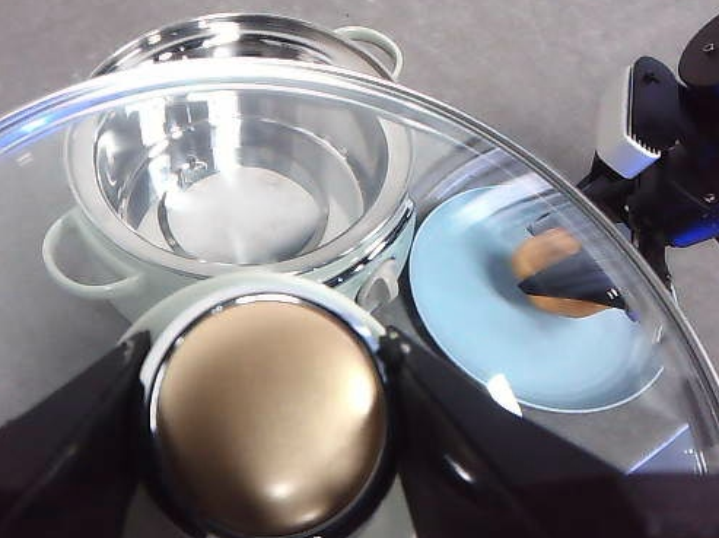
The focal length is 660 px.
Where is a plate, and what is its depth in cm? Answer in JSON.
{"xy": [562, 365], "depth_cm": 48.8}
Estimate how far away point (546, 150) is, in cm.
61.7
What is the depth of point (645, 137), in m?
0.364
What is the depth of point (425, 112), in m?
0.177
